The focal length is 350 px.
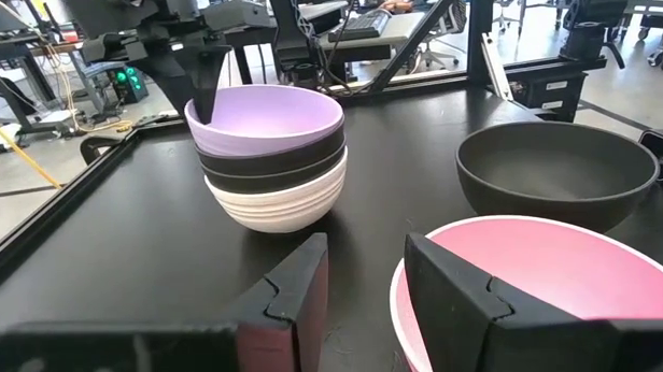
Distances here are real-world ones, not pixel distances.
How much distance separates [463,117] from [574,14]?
39.6 centimetres

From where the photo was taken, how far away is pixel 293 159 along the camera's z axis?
0.295 meters

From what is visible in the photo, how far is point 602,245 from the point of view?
0.207 m

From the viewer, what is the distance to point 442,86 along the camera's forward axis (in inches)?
29.01

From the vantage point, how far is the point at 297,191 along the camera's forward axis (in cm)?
30.9

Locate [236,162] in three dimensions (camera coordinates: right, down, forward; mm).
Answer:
(-80, -19, 292)

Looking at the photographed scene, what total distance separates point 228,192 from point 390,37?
34.75 inches

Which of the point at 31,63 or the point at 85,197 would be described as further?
the point at 31,63

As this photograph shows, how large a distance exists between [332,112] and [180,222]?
9.14 inches

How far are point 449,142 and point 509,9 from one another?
571.0cm

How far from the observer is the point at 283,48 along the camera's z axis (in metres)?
0.674

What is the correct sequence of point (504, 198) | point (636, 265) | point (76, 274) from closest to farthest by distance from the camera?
point (636, 265) < point (504, 198) < point (76, 274)

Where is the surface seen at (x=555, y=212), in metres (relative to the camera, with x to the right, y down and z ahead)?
(0.161, 0.019, 0.245)

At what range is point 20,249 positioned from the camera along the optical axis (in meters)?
0.419

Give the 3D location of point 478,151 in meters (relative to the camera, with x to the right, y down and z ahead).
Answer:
(0.150, -0.036, 0.353)

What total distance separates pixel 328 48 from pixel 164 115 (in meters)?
0.522

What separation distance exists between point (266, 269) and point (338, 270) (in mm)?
71

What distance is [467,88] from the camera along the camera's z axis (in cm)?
71.7

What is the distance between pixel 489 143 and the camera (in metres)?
0.358

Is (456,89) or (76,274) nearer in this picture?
(76,274)

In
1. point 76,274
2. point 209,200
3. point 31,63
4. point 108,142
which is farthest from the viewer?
point 31,63

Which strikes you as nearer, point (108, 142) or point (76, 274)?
point (76, 274)

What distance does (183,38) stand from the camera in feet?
1.017
